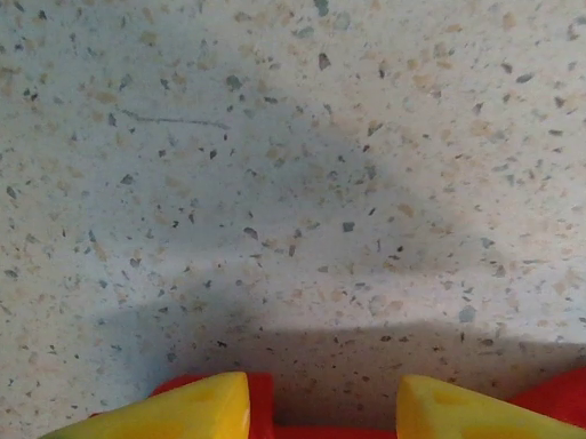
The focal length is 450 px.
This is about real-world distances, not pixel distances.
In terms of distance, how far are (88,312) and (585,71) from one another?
0.475ft

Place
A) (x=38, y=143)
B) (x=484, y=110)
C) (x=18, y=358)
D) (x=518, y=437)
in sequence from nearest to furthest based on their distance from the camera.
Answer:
(x=518, y=437) < (x=484, y=110) < (x=38, y=143) < (x=18, y=358)

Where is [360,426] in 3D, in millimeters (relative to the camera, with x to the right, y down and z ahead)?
(20, 62, 129)

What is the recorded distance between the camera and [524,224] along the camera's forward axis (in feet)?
0.34

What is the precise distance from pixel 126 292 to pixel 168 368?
0.03 metres

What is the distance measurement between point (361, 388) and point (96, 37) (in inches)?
4.55

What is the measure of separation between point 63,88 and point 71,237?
41mm

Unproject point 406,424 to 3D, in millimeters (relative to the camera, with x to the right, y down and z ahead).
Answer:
(21, 39, 81)

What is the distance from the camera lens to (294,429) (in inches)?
4.36

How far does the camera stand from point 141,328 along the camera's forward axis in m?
0.13

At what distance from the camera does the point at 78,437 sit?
6.6 cm

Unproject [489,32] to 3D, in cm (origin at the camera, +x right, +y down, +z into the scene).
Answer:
(4.3, -4.0, 9.5)

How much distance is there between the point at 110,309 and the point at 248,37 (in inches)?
3.42

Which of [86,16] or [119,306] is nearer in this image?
[86,16]

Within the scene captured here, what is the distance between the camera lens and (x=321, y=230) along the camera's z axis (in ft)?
0.38

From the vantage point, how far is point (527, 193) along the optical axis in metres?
0.10

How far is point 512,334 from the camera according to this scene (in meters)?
0.11

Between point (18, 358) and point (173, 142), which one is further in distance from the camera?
point (18, 358)

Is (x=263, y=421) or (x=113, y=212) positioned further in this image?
(x=113, y=212)

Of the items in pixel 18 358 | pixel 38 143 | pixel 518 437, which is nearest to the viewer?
pixel 518 437

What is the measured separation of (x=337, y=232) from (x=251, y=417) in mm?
49

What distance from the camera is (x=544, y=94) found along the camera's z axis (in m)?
0.10

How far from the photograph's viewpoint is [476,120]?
100 millimetres
